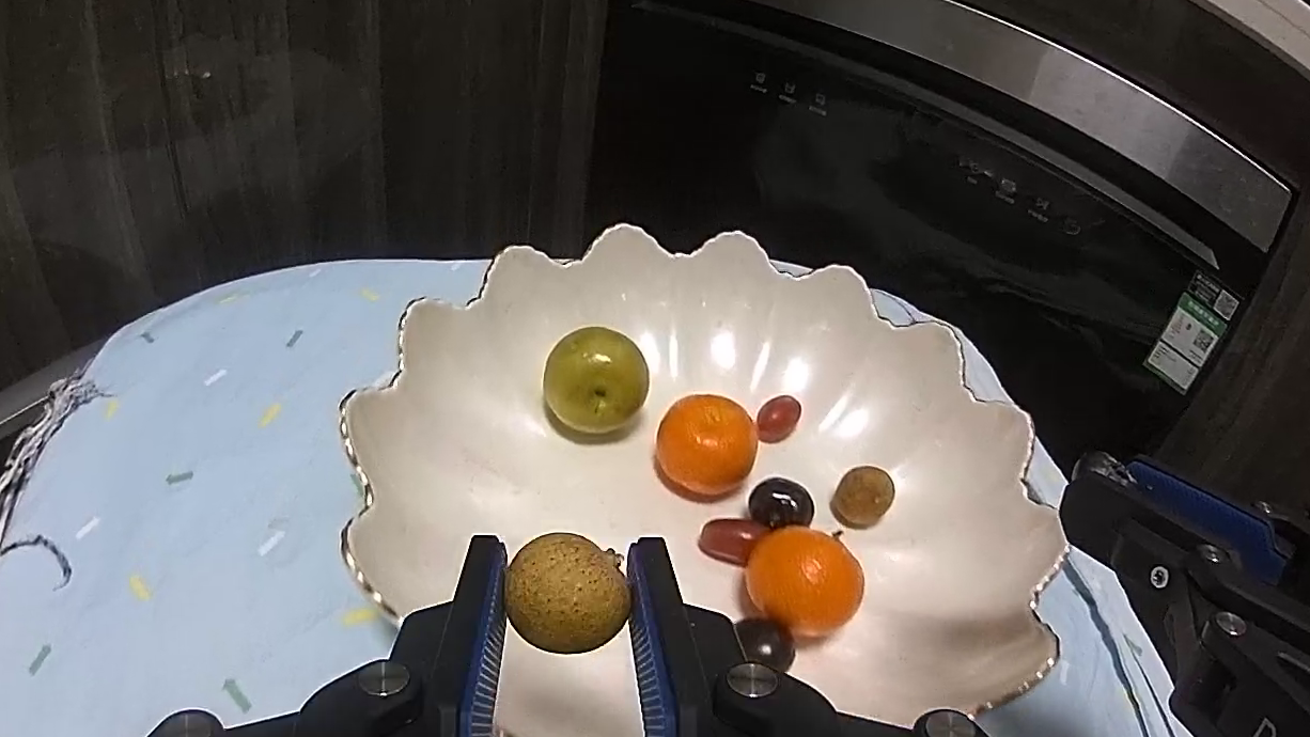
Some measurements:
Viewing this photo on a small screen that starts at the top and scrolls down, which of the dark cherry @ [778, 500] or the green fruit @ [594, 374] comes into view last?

the dark cherry

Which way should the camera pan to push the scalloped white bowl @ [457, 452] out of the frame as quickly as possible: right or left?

right

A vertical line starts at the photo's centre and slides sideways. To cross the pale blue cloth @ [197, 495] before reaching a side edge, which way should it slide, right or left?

left

